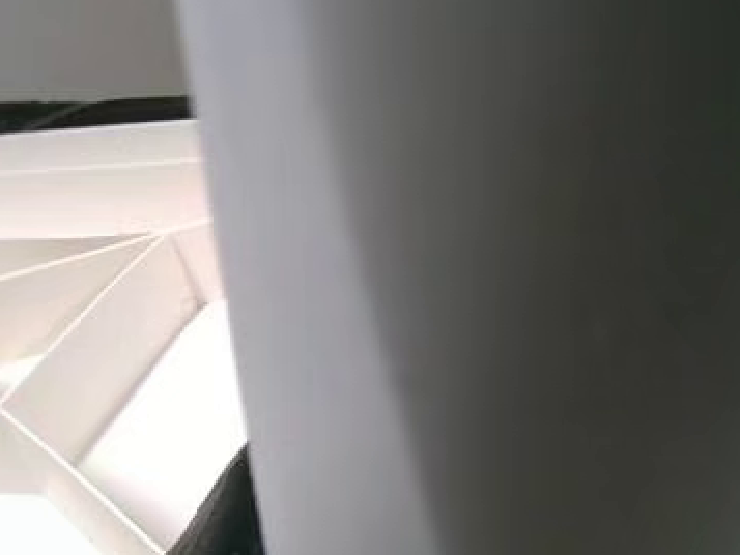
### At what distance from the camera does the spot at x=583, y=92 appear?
About 4.7 cm

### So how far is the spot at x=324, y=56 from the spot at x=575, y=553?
About 3.6 cm

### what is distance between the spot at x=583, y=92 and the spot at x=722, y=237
About 1.2 cm

